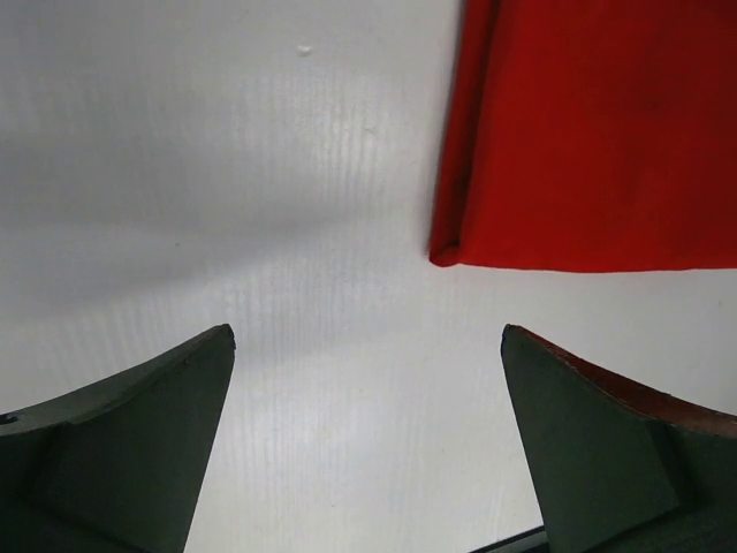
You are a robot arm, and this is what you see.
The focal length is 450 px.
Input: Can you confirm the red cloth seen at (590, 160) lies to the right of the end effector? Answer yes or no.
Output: yes
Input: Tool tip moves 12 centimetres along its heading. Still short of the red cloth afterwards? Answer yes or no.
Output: no
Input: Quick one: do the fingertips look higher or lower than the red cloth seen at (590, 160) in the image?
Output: lower
